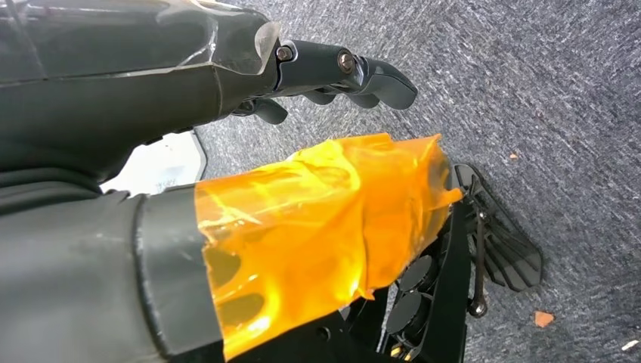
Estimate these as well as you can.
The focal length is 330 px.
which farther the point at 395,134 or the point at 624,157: the point at 395,134
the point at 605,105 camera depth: 36.9 cm
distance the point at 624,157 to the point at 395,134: 30.3 cm
